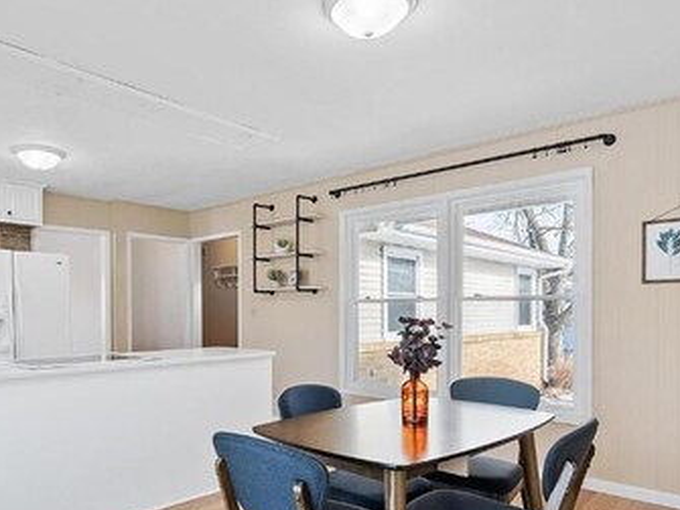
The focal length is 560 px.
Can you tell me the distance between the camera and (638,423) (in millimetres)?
3606

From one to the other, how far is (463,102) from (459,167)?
981mm

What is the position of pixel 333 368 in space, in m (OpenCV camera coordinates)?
(-0.08, 1.07, 5.11)

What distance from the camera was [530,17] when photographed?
2.61 meters

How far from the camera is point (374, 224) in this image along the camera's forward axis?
5.09 meters

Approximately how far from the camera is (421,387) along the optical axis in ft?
7.30

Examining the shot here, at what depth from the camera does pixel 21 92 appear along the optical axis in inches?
120

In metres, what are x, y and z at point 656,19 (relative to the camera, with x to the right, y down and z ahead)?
(1.31, -0.97, 2.70)

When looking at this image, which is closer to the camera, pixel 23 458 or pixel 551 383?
pixel 23 458

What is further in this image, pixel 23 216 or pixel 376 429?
pixel 23 216

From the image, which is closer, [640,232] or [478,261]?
[640,232]

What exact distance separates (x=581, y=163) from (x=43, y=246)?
4690mm

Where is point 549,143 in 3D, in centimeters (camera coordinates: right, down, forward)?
(137, -72, 412)

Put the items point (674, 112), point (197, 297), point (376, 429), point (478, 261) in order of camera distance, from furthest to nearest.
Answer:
point (197, 297), point (478, 261), point (674, 112), point (376, 429)

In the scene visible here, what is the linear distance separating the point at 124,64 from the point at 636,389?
3.50 metres

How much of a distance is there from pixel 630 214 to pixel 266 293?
10.7 ft

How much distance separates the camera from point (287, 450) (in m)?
1.40

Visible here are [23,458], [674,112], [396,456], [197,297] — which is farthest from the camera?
[197,297]

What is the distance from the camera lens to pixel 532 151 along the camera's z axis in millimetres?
4147

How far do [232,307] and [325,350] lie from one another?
7.58 ft

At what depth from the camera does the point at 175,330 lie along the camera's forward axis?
21.2 feet

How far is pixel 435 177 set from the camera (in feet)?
15.3

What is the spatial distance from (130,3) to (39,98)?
1233 millimetres
